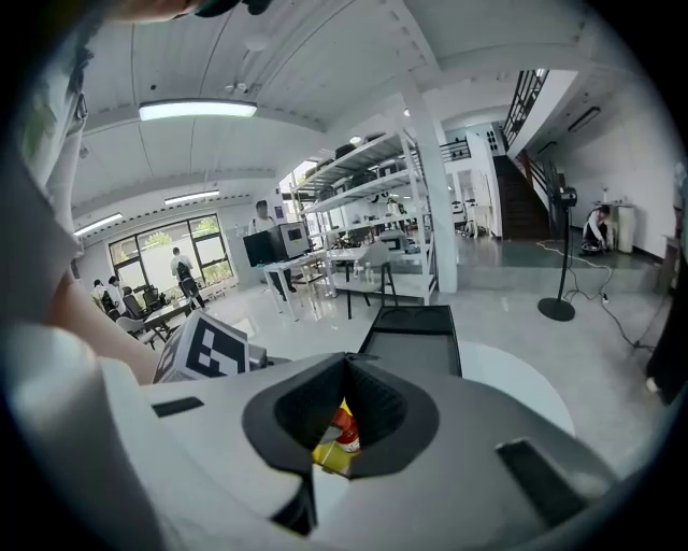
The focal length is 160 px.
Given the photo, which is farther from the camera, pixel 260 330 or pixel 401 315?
pixel 260 330

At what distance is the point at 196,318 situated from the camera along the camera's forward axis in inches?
4.16

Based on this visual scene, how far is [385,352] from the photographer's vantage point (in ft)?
1.085

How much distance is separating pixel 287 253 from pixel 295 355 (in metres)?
1.241

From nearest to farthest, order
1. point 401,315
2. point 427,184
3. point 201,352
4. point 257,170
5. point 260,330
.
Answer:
point 201,352, point 401,315, point 427,184, point 260,330, point 257,170

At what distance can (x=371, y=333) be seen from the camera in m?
0.396

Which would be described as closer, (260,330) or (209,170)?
(260,330)

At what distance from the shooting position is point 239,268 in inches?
175.75

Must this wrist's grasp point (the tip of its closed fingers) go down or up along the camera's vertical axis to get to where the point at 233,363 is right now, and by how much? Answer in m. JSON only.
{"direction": "down", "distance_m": 0.023}

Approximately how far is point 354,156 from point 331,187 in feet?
2.068

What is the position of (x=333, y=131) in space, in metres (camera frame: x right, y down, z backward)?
(-0.177, -2.290, -2.160)

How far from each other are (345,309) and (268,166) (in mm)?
3615

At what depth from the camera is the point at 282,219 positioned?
5.720 m

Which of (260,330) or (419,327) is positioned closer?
(419,327)

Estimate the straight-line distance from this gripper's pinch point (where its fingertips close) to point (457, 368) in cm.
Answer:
27.4

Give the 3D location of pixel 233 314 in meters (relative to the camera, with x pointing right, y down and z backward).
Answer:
(-2.165, 0.840, -2.754)

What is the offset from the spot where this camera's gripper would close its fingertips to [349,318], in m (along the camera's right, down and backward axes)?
(0.070, 0.496, -1.775)

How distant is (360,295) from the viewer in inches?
96.21

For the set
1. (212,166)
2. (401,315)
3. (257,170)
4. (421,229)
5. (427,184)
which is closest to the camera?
(401,315)

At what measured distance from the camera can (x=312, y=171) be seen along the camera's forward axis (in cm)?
228.4

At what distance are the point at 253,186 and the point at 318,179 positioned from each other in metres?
3.232

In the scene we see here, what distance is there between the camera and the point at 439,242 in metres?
1.786

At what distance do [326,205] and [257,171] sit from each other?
2442mm

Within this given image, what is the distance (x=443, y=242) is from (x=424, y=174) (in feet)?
2.801

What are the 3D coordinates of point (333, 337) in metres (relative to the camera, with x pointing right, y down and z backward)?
(-0.115, 0.697, -1.648)

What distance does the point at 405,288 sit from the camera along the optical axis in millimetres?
1908

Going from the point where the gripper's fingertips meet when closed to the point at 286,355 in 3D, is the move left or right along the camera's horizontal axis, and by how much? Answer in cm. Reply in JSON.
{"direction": "left", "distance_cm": 59.6}
